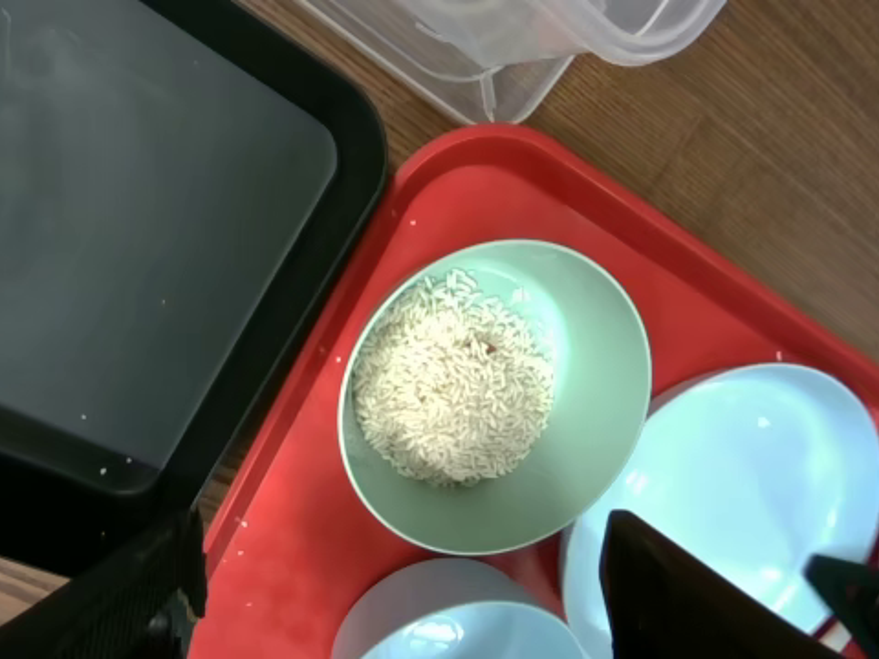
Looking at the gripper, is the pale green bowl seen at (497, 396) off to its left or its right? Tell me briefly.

Going by the photo, right.

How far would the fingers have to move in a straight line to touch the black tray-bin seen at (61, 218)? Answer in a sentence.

It's 6.9 in.

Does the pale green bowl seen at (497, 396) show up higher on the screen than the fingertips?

Yes.

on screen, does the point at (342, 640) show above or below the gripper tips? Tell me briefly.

In the photo, the point at (342, 640) is below the gripper tips.

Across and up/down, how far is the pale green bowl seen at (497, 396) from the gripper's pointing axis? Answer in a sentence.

You'd move 1.5 in right and 2.3 in down.

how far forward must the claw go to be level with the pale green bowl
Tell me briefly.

Close to 5.4 in.

